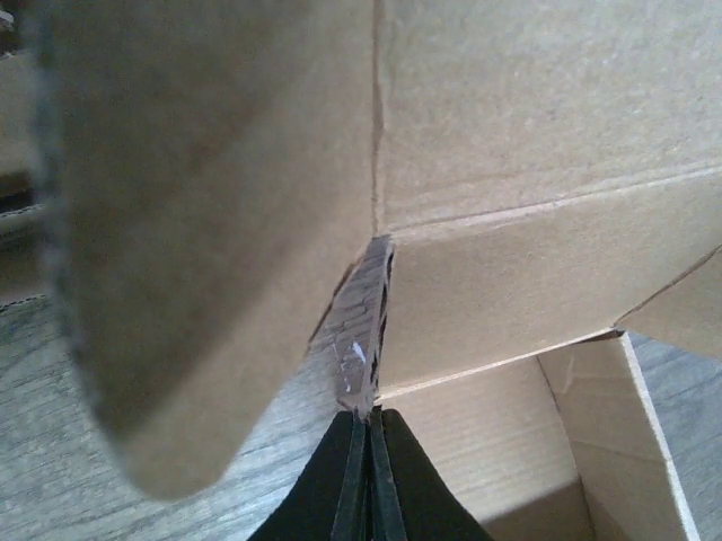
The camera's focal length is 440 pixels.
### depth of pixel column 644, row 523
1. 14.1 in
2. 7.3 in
2

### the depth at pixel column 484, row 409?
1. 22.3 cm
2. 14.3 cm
1

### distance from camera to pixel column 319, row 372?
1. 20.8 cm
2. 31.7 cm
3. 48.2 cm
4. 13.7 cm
1

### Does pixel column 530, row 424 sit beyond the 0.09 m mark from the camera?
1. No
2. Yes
2

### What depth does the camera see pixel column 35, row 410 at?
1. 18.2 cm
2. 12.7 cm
1

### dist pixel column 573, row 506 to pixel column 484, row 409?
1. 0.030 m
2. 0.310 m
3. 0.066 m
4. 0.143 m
3

